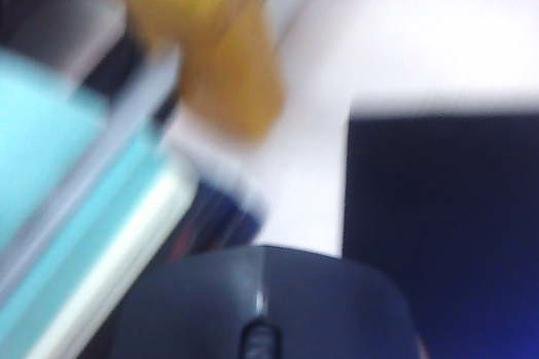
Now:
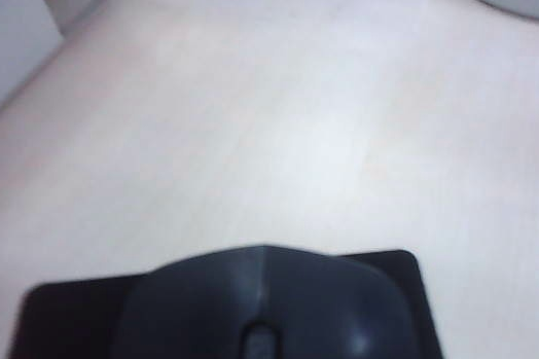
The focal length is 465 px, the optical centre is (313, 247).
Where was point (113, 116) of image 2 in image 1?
[375, 20]
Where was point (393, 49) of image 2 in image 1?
out of view
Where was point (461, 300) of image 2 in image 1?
out of view
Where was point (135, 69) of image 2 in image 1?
out of view
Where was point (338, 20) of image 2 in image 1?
out of view
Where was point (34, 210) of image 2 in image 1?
[340, 78]
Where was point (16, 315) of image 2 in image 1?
[344, 132]
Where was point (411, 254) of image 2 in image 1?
out of view
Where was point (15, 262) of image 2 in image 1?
[337, 106]
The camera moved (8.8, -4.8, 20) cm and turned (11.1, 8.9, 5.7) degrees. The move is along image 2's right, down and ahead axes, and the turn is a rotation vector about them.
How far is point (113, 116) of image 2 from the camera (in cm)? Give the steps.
Match in image 1: (375, 20)
Lens distortion: small
Corrected for the turn = (375, 20) rotated by (-11.1, -8.9, -5.7) degrees = (284, 123)
Disparity in x = 284 - 113 = 171 px
Pixels from centre = 284 - 313 = -29 px
Depth = (focal length * move right - pixels from centre * move ahead) / disparity = (465 * 8.8 - (-29) * 20) / 171 = (4092 - (-580)) / 171 = 4672 / 171 = 27.3 cm
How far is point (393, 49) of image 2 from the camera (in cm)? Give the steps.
Match in image 1: out of view, so can't triangulate
Depth by eye: about 30.7 cm
